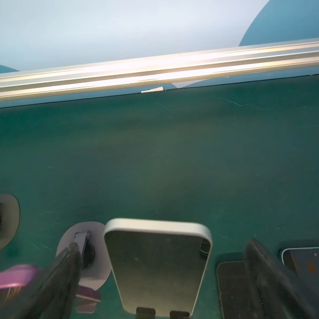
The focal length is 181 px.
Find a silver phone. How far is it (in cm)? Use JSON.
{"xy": [151, 278], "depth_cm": 14.8}
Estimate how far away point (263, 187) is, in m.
0.28
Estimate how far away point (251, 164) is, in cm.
30.0
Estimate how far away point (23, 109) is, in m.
0.38
